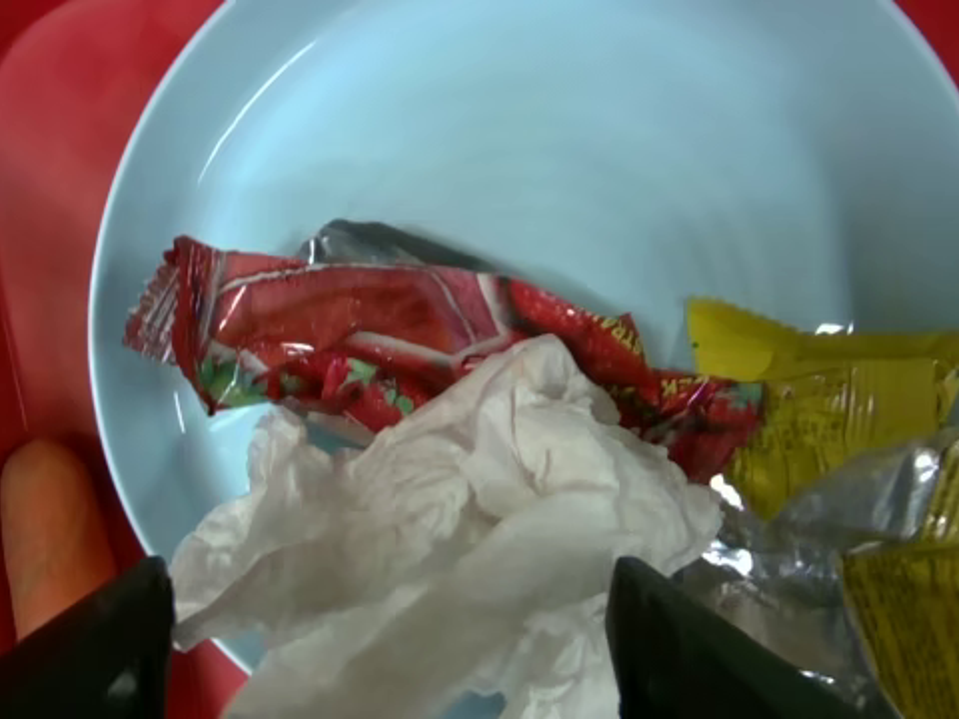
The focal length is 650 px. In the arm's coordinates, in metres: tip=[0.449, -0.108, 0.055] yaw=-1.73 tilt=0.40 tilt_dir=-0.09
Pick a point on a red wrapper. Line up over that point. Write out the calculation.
Red wrapper: at (344, 338)
Going straight down, the gripper lands at: (391, 574)
Gap right in the picture: about -0.011 m
Gap up in the picture: about 0.036 m
Picture right, in the arm's axes = (cos(yaw), sin(yaw)) = (cos(-1.73), sin(-1.73)) = (-0.159, -0.987)
Picture up, in the arm's axes = (-sin(yaw), cos(yaw)) = (0.987, -0.159)
Move = gap right * picture right + gap up * picture up = -0.011 * (-0.159, -0.987) + 0.036 * (0.987, -0.159) = (0.037, 0.005) m
Goal = tip + move = (0.449, -0.108) + (0.037, 0.005) = (0.486, -0.103) m
Length of the move = sqrt(0.037^2 + 0.005^2) = 0.037 m
Lined up before moving (within 0.02 m)? 0.037 >= 0.02, so no
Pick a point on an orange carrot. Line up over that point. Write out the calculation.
Orange carrot: at (60, 566)
Going straight down, the gripper lands at: (391, 574)
Gap right in the picture: about -0.073 m
Gap up in the picture: about -0.014 m
Picture right, in the arm's axes = (cos(yaw), sin(yaw)) = (cos(-1.73), sin(-1.73)) = (-0.159, -0.987)
Picture up, in the arm's axes = (-sin(yaw), cos(yaw)) = (0.987, -0.159)
Move = gap right * picture right + gap up * picture up = -0.073 * (-0.159, -0.987) + (-0.014) * (0.987, -0.159) = (-0.002, 0.074) m
Goal = tip + move = (0.449, -0.108) + (-0.002, 0.074) = (0.447, -0.034) m
Length of the move = sqrt((-0.002)^2 + 0.074^2) = 0.074 m
Lined up before moving (within 0.02 m)? 0.074 >= 0.02, so no
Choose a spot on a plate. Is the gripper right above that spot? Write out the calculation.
Plate: at (668, 150)
Going straight down, the gripper lands at: (391, 574)
Gap right in the picture: about 0.059 m
Gap up in the picture: about 0.078 m
Picture right, in the arm's axes = (cos(yaw), sin(yaw)) = (cos(-1.73), sin(-1.73)) = (-0.159, -0.987)
Picture up, in the arm's axes = (-sin(yaw), cos(yaw)) = (0.987, -0.159)
Move = gap right * picture right + gap up * picture up = 0.059 * (-0.159, -0.987) + 0.078 * (0.987, -0.159) = (0.068, -0.071) m
Goal = tip + move = (0.449, -0.108) + (0.068, -0.071) = (0.517, -0.179) m
Length of the move = sqrt(0.068^2 + (-0.071)^2) = 0.098 m
Lined up (within 0.02 m)? 0.098 >= 0.02, so no
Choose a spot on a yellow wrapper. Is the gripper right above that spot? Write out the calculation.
Yellow wrapper: at (860, 388)
Going straight down, the gripper lands at: (391, 574)
Gap right in the picture: about 0.091 m
Gap up in the picture: about 0.028 m
Picture right, in the arm's axes = (cos(yaw), sin(yaw)) = (cos(-1.73), sin(-1.73)) = (-0.159, -0.987)
Picture up, in the arm's axes = (-sin(yaw), cos(yaw)) = (0.987, -0.159)
Move = gap right * picture right + gap up * picture up = 0.091 * (-0.159, -0.987) + 0.028 * (0.987, -0.159) = (0.013, -0.094) m
Goal = tip + move = (0.449, -0.108) + (0.013, -0.094) = (0.462, -0.202) m
Length of the move = sqrt(0.013^2 + (-0.094)^2) = 0.095 m
Lined up (within 0.02 m)? 0.095 >= 0.02, so no
